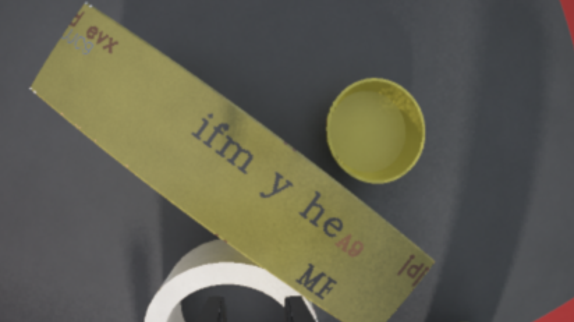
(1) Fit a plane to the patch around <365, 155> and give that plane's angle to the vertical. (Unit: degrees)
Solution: 90 deg
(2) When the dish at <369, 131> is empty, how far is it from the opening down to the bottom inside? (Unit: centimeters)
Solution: 1.9 centimeters
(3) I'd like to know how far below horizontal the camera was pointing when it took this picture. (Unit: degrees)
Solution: 85 deg
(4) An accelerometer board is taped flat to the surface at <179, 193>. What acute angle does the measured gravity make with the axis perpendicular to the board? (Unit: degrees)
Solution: 0 deg
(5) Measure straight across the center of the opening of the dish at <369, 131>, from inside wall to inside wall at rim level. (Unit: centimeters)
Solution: 5.7 centimeters
